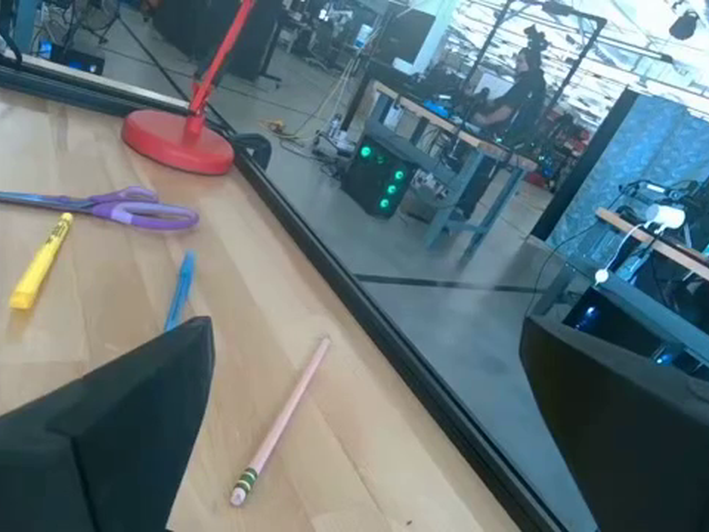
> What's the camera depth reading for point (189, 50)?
It's roughly 401.9 cm from the lens.
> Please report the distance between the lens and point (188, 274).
39.9 cm.
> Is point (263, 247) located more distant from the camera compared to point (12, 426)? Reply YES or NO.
YES
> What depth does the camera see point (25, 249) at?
The depth is 33.8 cm.
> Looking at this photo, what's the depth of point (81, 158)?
Estimated at 50.4 cm.
